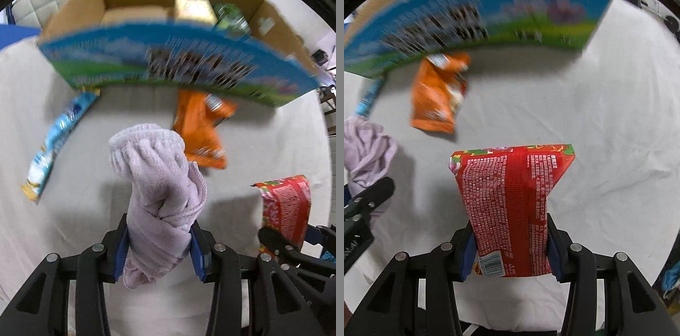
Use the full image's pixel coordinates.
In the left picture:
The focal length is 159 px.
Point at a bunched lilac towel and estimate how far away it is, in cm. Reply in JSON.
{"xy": [156, 186], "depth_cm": 7.5}
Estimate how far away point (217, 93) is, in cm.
16.9
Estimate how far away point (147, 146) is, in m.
0.076
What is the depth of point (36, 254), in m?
0.146
